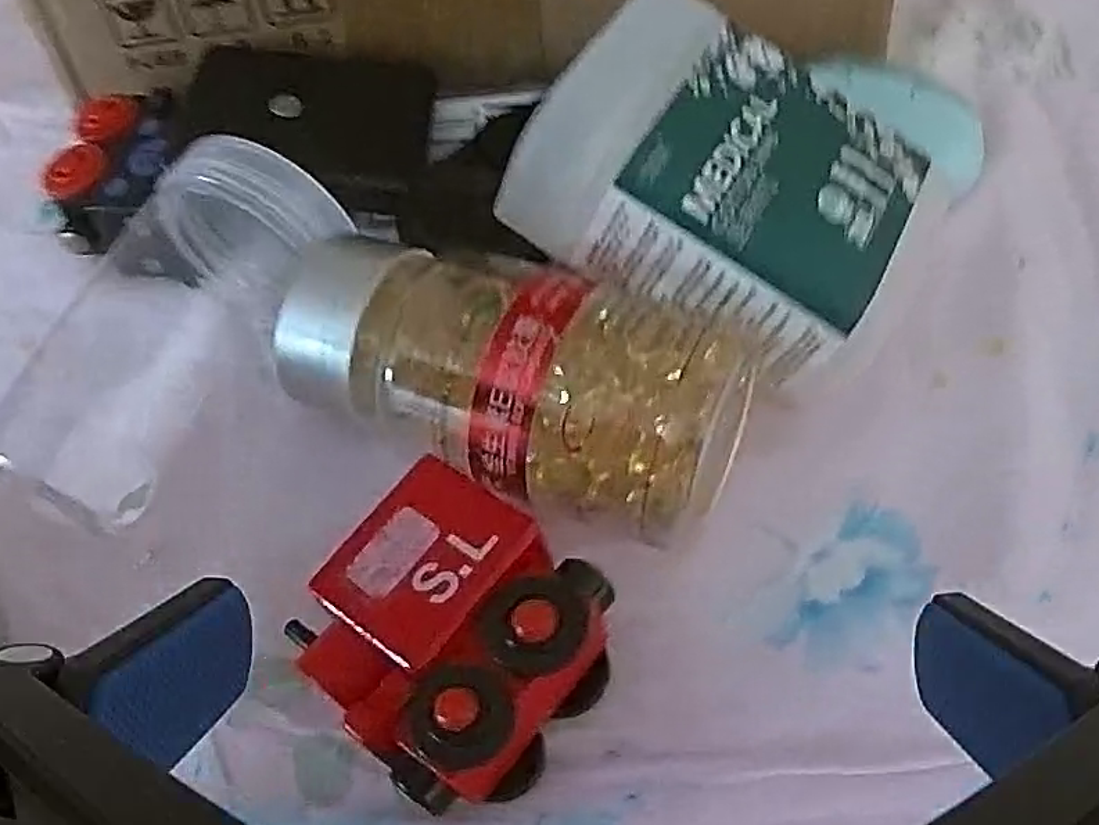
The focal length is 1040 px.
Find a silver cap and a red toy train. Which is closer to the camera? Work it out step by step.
Silver cap: pixel (340, 272), depth ~ 20.4 cm
Red toy train: pixel (463, 641), depth ~ 17.3 cm
Comparison: 17.3 < 20.4
Closer to the camera: red toy train
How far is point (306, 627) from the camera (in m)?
0.19
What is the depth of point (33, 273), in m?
0.27
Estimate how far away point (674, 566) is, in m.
0.21
